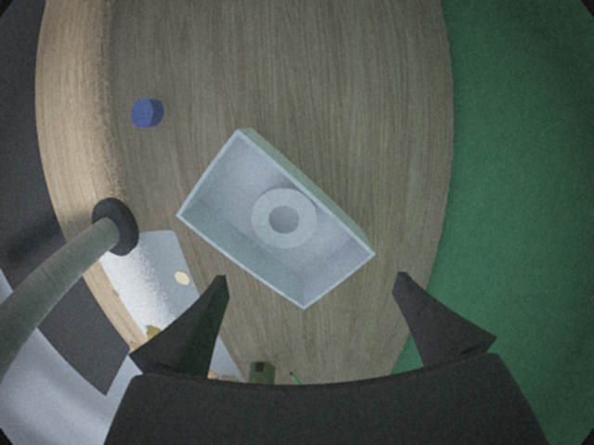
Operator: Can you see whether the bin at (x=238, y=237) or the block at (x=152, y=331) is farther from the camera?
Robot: The block.
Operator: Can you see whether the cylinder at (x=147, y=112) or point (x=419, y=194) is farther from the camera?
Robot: Point (x=419, y=194).
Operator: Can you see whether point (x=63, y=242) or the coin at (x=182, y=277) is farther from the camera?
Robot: Point (x=63, y=242).
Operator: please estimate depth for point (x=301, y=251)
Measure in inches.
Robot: Approx. 10.6in.
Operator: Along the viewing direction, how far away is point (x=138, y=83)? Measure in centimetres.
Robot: Approx. 18.3cm.
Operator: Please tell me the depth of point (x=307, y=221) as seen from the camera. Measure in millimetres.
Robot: Approx. 232mm.
